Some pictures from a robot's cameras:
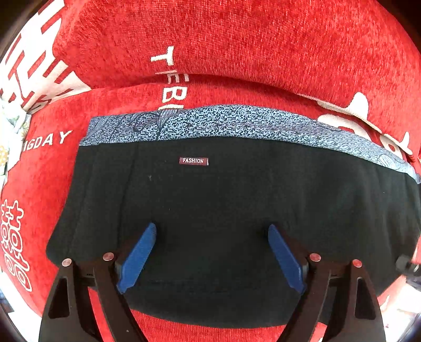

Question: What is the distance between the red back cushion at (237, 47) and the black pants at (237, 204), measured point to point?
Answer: 15.8 cm

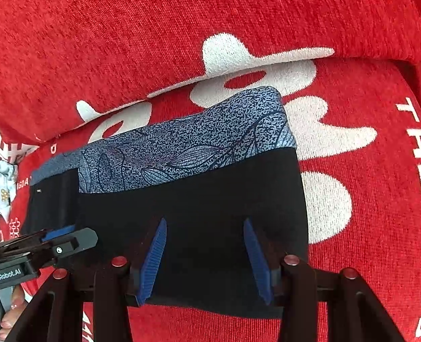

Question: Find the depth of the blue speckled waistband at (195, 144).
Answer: 16.5 cm

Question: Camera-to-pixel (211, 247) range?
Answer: 12.5 cm

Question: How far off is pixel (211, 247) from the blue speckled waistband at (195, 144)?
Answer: 8.0 cm

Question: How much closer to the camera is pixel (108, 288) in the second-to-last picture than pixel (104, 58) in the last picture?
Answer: 13.7 cm

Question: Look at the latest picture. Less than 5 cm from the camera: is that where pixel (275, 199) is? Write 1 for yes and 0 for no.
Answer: 0

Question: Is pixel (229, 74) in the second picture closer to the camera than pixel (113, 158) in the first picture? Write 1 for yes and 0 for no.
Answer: 0

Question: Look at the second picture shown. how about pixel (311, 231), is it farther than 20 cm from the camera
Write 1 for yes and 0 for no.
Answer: 0

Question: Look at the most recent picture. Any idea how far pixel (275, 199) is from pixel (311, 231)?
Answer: 5.3 cm

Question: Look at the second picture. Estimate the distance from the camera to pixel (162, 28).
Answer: 15.6 cm

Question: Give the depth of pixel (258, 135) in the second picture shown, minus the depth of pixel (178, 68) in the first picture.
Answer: -2.3 cm

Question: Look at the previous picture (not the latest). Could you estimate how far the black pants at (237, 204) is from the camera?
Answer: 11.7 cm

